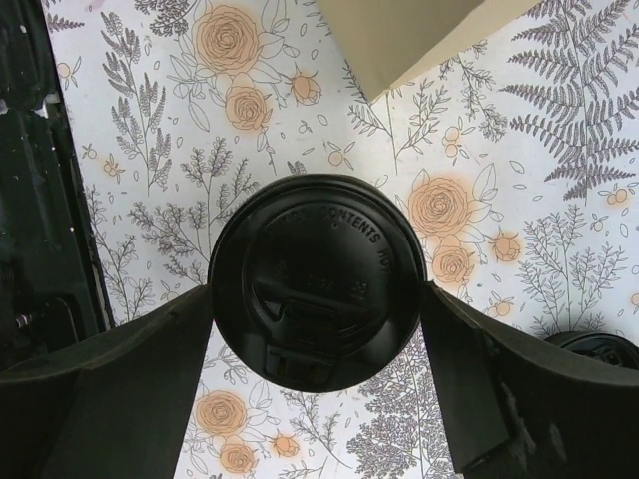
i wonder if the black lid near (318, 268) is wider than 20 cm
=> Nope
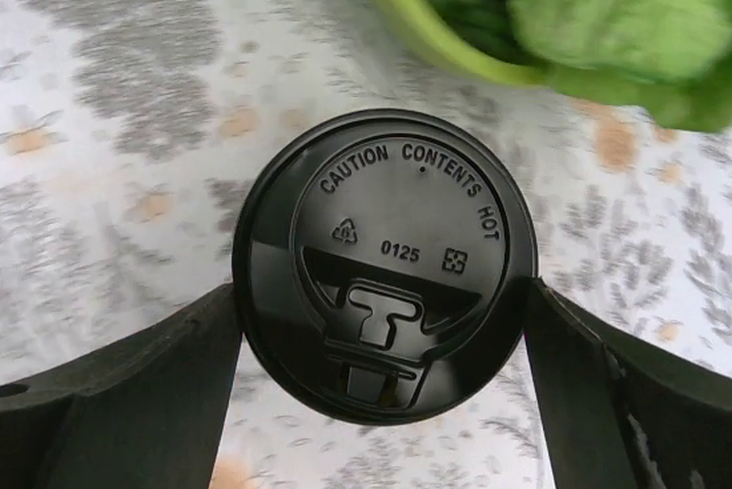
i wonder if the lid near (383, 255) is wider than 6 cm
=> Yep
